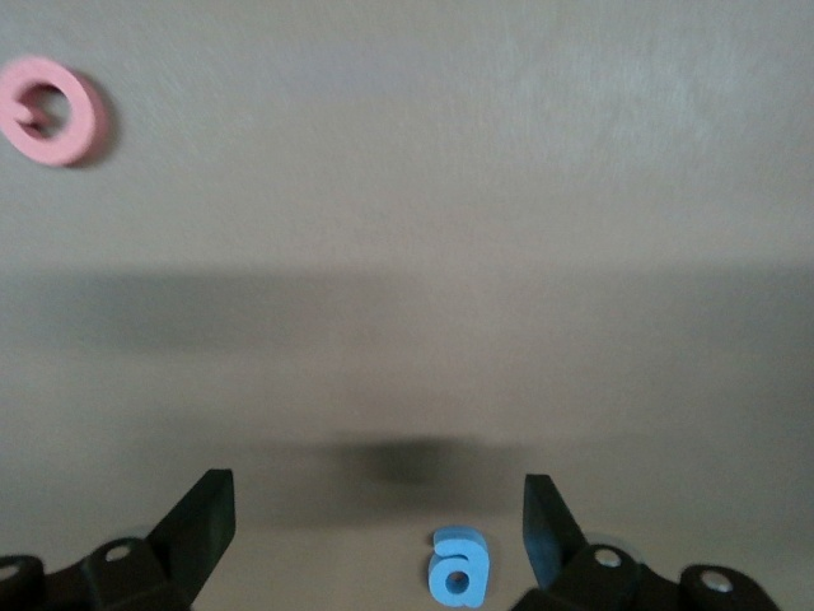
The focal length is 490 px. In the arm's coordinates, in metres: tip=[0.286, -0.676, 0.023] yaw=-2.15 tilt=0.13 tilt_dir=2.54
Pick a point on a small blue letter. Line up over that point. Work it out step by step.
Small blue letter: pixel (459, 565)
Going straight down, the gripper lands at: (384, 452)
Error right in the image ≈ 0.029 m
Error up in the image ≈ -0.047 m
Image right, in the arm's axes = (cos(yaw), sin(yaw)) = (cos(-2.15), sin(-2.15)) = (-0.547, -0.837)
Image up, in the arm's axes = (-sin(yaw), cos(yaw)) = (0.837, -0.547)
Move = error right × image right + error up × image up = 0.029 × (-0.547, -0.837) + (-0.047) × (0.837, -0.547) = (-0.055, 0.001) m
Goal = tip + move = (0.286, -0.676) + (-0.055, 0.001) = (0.231, -0.675) m
Distance to move = √((-0.055)² + 0.001²) = 0.055 m
Lined up to begin with (within 0.02 m)? 0.055 ≥ 0.02, so no
